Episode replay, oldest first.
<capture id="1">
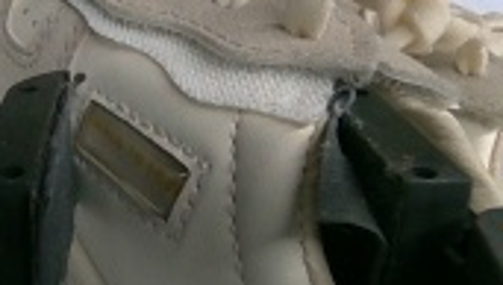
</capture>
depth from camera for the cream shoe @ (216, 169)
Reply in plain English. I'd say 87 mm.
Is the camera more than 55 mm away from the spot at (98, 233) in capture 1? yes
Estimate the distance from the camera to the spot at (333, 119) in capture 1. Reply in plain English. Around 93 mm.
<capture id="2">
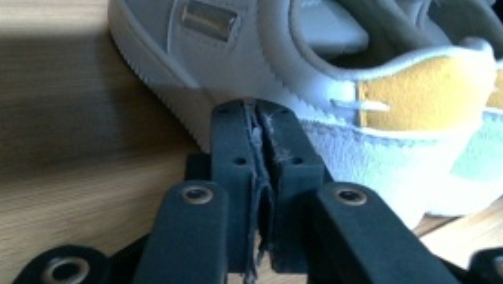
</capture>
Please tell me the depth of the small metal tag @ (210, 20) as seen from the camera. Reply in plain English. About 117 mm from the camera.
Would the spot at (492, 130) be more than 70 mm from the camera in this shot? yes
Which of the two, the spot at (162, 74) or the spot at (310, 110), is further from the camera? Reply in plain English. Probably the spot at (162, 74).
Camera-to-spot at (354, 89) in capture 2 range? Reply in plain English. The camera is 103 mm from the spot at (354, 89) in capture 2.
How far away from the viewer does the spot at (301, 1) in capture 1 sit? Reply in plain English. Maybe 96 mm.
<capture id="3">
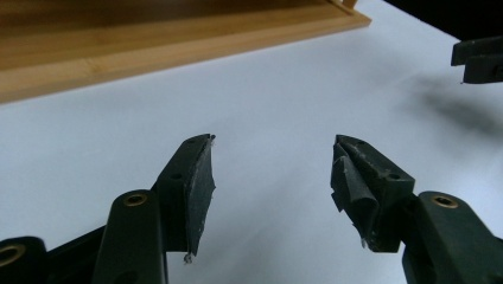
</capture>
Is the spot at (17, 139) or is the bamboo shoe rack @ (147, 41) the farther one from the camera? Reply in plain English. I'd go with the bamboo shoe rack @ (147, 41).
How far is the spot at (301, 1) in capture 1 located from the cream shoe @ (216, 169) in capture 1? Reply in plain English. approx 29 mm
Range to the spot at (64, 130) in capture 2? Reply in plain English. 124 mm from the camera.
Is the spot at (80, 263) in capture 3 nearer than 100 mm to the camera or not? yes
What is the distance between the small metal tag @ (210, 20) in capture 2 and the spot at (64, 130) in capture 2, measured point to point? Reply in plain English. Close to 59 mm.
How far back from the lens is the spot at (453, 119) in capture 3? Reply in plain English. Approximately 276 mm.
